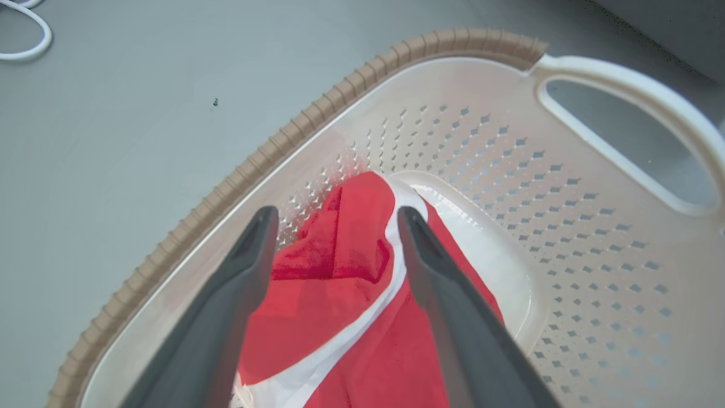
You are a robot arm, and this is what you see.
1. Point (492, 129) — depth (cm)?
20.9cm
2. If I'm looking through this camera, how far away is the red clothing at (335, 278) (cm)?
20.5cm
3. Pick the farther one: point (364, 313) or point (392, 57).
point (364, 313)
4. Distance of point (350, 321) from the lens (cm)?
19.4cm
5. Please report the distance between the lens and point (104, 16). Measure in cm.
33.5cm
